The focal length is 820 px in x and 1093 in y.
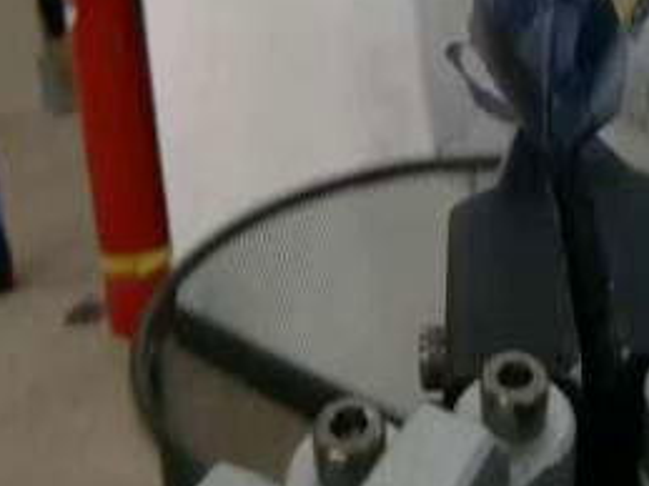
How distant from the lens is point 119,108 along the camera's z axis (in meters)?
1.227

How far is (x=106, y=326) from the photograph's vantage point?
4.403 ft

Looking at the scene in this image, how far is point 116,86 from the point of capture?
121.6cm

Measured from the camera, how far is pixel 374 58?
83.1 centimetres

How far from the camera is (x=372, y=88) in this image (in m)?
0.845

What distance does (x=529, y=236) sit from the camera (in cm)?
11.3
